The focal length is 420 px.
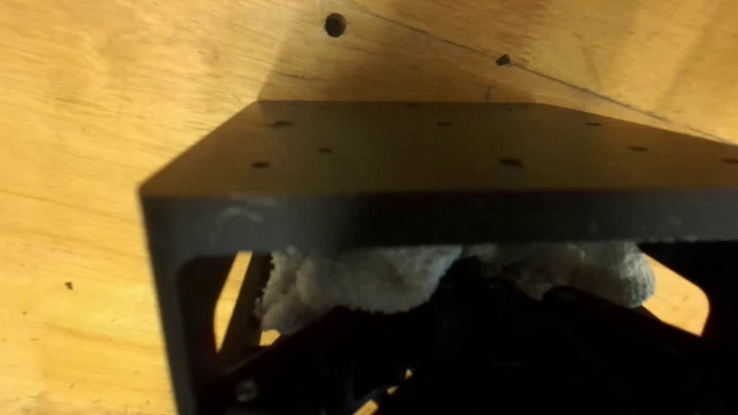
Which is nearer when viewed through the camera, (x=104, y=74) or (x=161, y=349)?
(x=104, y=74)

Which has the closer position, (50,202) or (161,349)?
(50,202)

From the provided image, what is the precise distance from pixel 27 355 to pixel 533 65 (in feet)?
0.964

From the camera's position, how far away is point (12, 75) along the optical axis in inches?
6.94

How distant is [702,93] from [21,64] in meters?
0.312

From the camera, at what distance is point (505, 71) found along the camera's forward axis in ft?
0.646

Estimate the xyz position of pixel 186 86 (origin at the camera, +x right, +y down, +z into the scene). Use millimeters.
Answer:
(-80, -54, 185)

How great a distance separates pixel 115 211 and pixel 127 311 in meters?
0.056

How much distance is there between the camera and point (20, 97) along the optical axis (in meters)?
0.180

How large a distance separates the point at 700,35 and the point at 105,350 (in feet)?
1.107

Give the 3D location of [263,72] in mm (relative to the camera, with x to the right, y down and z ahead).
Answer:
(-47, -60, 186)

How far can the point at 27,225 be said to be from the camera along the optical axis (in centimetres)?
19.8

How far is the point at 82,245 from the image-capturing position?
0.204 m

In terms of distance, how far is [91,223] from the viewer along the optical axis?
20.1cm

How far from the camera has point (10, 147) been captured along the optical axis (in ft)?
0.609

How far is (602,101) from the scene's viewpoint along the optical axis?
0.678 ft

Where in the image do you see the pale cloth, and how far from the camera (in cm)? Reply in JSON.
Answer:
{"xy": [369, 283], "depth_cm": 11.0}
